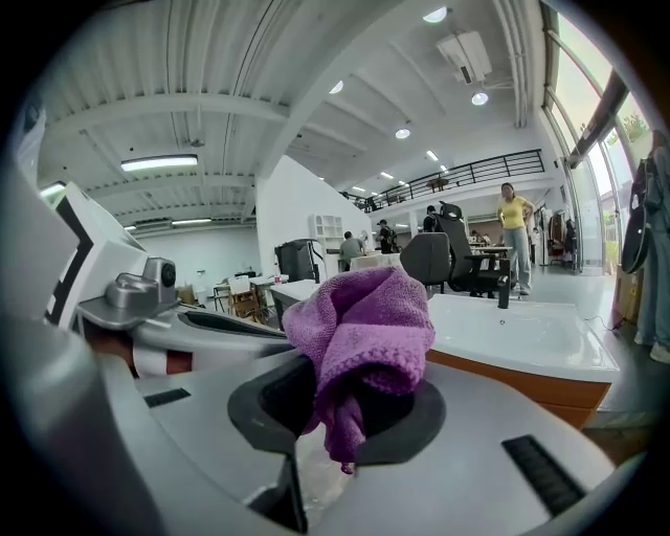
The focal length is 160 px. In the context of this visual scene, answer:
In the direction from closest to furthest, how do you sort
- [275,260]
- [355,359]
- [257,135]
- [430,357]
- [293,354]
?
[355,359] → [293,354] → [430,357] → [257,135] → [275,260]

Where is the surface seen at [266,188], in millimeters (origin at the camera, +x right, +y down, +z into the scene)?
(-1444, -1628, 2838)

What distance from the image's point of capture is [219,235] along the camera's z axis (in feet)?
14.262

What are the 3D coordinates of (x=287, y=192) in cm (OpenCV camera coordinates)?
(-114.9, -176.2, 330.2)

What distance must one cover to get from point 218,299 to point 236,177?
2.846 meters

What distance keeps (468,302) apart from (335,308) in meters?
0.708

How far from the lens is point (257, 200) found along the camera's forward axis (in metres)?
2.730

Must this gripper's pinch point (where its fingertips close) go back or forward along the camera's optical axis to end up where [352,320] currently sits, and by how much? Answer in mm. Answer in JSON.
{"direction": "back", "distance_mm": 19}

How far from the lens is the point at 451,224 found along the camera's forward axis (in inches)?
48.00

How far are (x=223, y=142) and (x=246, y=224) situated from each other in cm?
347.5

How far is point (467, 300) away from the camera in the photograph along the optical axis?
1.799 ft

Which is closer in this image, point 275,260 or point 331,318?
point 331,318

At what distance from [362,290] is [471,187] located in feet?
19.827

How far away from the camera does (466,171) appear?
3.694 m

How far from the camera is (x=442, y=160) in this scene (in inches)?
164.04

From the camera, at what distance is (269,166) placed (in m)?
2.301

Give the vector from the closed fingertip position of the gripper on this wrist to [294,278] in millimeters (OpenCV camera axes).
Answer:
(-723, 113, 2513)

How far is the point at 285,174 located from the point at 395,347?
4105 millimetres

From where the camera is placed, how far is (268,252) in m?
2.896

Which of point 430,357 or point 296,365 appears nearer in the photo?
point 296,365

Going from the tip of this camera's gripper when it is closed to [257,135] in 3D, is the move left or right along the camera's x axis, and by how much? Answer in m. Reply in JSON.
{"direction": "left", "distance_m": 1.177}

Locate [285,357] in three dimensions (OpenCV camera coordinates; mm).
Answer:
(-31, 53, 85)

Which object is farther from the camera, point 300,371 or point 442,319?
point 442,319

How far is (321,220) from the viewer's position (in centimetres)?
406.0

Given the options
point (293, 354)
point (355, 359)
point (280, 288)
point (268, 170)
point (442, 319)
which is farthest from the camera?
point (268, 170)

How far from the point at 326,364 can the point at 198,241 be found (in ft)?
19.494

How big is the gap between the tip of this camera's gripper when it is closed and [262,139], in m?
2.947
